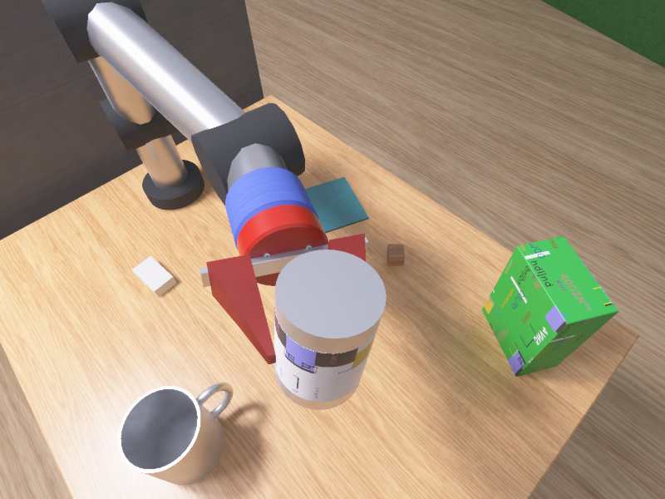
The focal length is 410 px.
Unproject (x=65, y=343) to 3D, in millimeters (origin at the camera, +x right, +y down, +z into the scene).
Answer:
(-387, 137, 587)

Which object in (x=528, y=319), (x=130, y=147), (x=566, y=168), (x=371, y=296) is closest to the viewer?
(x=371, y=296)

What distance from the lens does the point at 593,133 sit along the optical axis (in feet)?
7.09

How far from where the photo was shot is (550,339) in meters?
0.44

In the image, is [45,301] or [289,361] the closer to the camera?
[289,361]

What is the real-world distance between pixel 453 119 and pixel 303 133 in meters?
1.68

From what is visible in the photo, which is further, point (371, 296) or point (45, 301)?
point (45, 301)

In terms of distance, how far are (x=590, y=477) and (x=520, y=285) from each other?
1.15m

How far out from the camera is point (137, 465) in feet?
1.36

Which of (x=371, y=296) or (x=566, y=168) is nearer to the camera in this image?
(x=371, y=296)

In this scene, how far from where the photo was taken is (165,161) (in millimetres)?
673

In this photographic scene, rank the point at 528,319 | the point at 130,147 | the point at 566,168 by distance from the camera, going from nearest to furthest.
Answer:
1. the point at 528,319
2. the point at 130,147
3. the point at 566,168

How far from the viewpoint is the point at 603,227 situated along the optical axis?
1790mm

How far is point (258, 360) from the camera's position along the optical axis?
56.1 cm

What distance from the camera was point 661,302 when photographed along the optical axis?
1566 millimetres

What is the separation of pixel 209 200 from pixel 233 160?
39.8 centimetres

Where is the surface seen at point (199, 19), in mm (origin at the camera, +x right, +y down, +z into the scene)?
(-254, -441, 778)

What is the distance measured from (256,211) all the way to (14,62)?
1.924 ft

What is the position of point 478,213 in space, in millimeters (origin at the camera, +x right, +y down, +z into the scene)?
(671, -166, 1866)

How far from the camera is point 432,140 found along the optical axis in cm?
217.7

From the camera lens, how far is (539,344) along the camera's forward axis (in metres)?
0.46

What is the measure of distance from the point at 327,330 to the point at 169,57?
349 mm

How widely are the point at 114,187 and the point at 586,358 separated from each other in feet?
2.74
